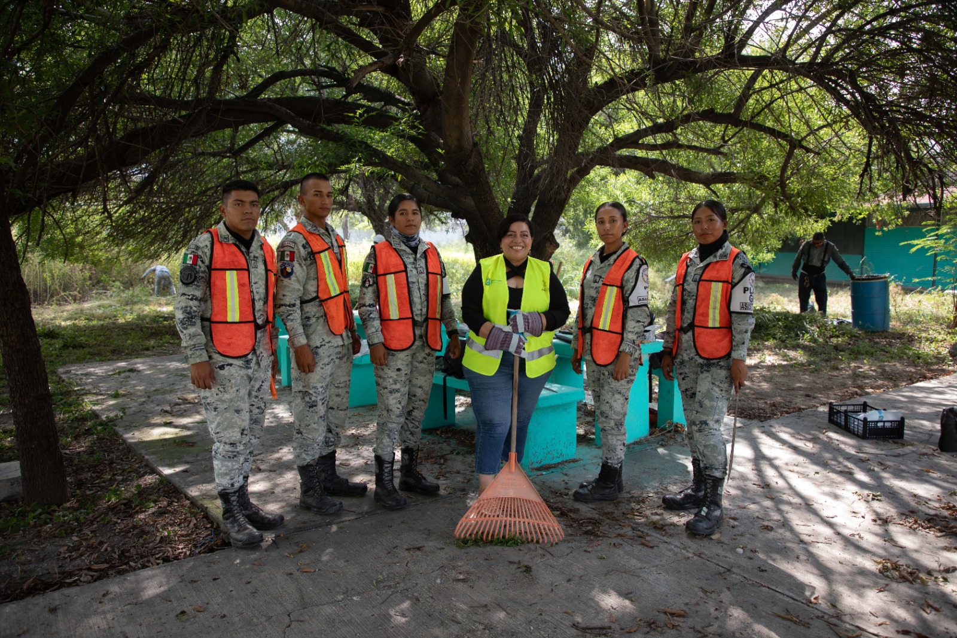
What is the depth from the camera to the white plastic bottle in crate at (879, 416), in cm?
577.0
